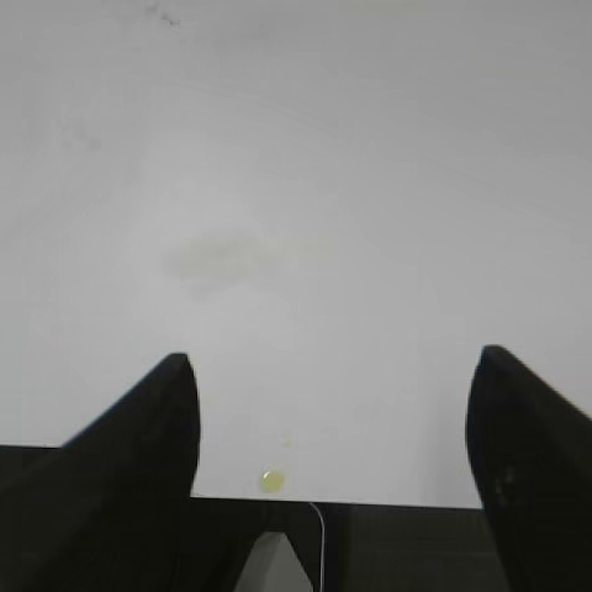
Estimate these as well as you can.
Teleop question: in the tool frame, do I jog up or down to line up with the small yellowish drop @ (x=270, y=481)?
Down
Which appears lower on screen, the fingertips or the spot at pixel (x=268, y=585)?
The spot at pixel (x=268, y=585)
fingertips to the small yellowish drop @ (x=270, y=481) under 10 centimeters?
No
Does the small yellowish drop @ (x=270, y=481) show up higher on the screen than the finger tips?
No
